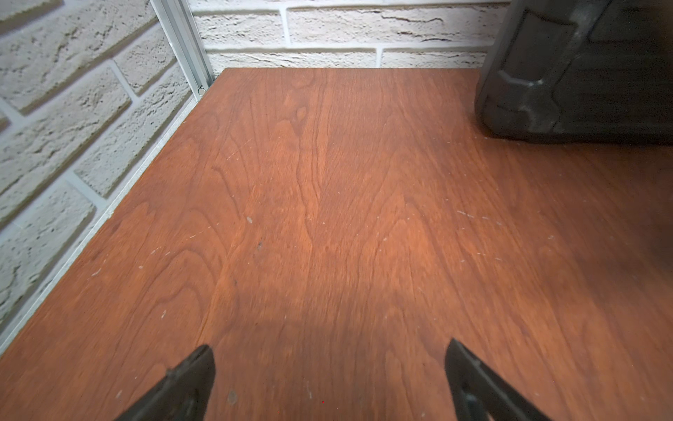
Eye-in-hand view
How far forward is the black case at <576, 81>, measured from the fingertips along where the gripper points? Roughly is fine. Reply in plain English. I'd say 14 cm.
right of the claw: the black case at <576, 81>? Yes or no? Yes.
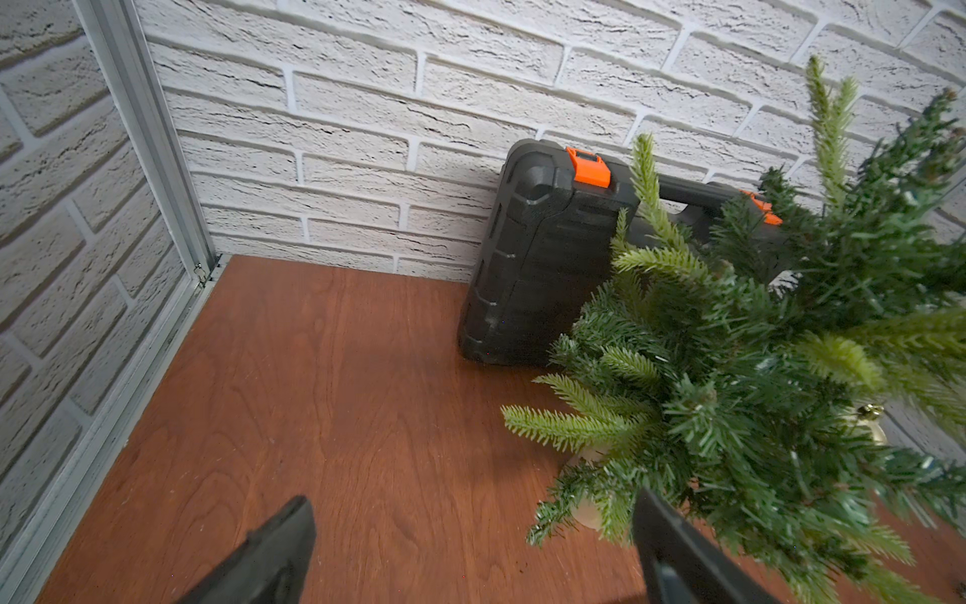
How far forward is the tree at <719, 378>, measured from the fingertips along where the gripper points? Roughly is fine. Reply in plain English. I'd say 12 cm.
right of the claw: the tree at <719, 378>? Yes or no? Yes.
